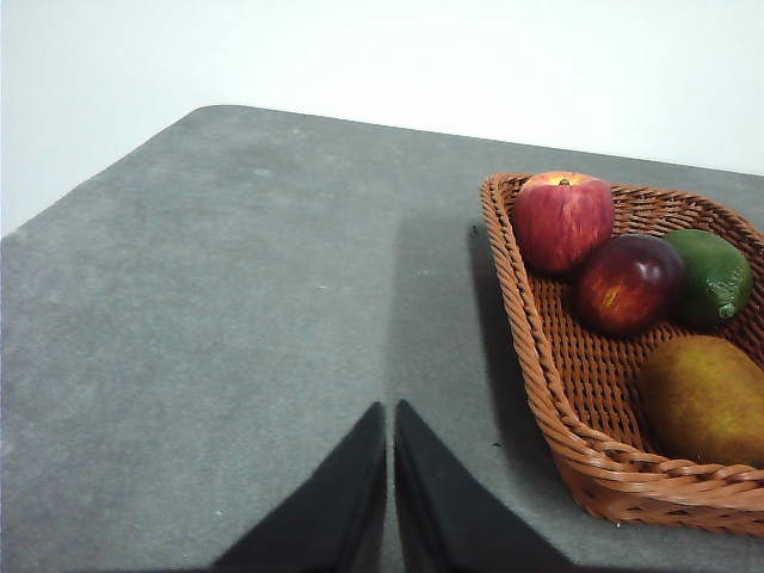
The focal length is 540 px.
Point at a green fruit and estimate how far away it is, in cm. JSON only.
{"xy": [718, 287], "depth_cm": 33.1}
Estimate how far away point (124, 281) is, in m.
0.351
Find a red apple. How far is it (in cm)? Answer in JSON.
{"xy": [564, 211], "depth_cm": 35.9}
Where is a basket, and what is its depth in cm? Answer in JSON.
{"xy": [579, 373], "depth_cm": 31.0}
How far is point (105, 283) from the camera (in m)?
0.346
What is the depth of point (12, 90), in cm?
67.9
